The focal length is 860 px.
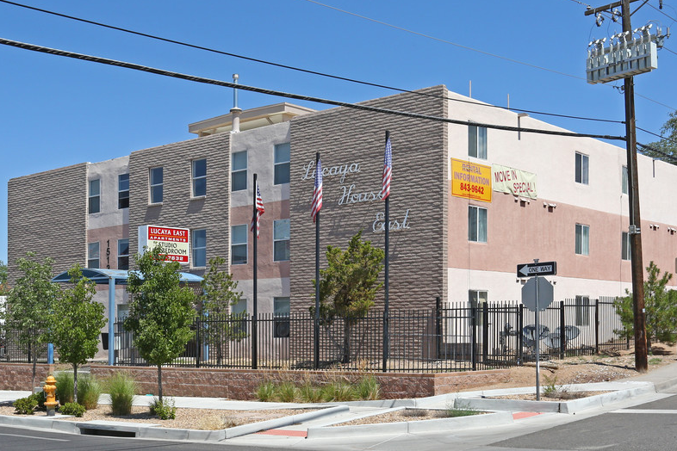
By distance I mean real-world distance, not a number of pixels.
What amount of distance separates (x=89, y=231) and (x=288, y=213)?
13569 mm

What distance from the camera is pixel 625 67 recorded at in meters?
24.6

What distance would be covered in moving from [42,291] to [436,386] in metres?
13.9

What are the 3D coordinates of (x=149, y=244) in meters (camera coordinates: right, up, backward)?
(-7.59, -0.74, -34.86)

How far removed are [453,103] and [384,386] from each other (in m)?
11.1

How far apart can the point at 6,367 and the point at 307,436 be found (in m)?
19.5

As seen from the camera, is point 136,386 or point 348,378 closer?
point 348,378

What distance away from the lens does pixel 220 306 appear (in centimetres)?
3301

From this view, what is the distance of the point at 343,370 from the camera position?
75.5ft

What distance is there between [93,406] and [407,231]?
1162 cm

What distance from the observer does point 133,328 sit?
20908 mm

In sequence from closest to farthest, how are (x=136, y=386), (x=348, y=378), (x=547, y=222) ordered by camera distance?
1. (x=348, y=378)
2. (x=136, y=386)
3. (x=547, y=222)

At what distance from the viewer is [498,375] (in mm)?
22479

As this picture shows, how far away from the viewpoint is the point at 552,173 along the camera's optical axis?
3356cm

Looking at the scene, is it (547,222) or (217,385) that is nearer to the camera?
(217,385)

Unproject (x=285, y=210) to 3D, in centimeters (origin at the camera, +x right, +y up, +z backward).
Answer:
(-205, 59, -3352)

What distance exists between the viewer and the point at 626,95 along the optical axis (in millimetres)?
24876

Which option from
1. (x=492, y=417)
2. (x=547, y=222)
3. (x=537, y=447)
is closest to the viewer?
(x=537, y=447)

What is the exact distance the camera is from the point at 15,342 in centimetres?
3365

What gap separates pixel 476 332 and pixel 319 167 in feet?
27.3

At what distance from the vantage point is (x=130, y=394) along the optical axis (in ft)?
72.3

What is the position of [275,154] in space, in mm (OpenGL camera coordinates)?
(-2507, 2820, -34249)

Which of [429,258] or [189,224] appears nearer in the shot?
[429,258]
